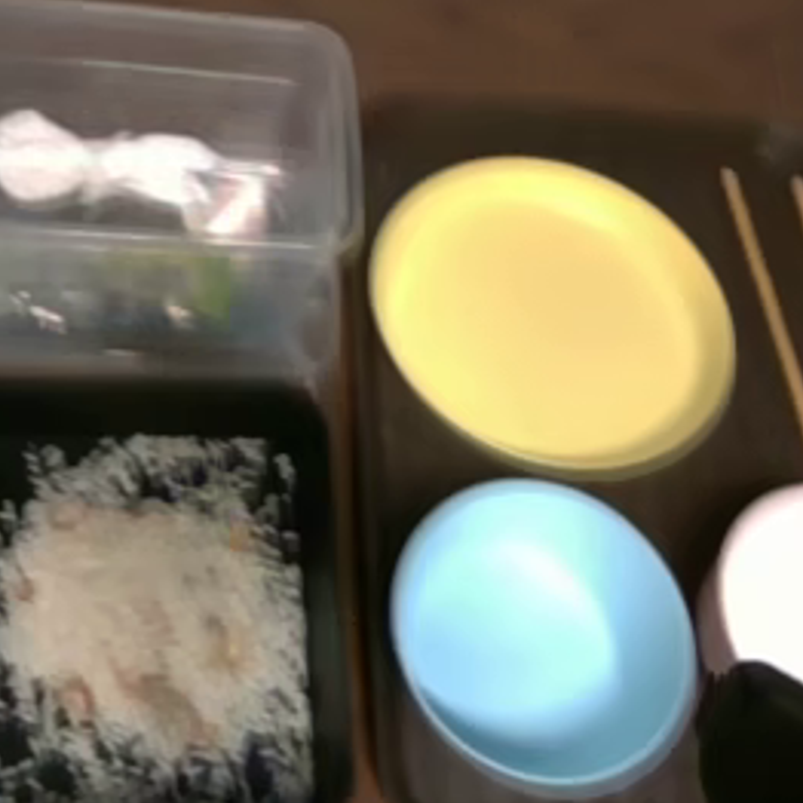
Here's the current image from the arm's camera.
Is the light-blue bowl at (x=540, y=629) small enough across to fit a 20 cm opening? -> yes
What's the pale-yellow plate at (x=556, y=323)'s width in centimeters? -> 18.9 cm
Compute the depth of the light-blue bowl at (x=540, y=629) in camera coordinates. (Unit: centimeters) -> 42.3 cm
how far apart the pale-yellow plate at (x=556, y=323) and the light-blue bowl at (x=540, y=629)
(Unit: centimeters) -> 16.4 cm
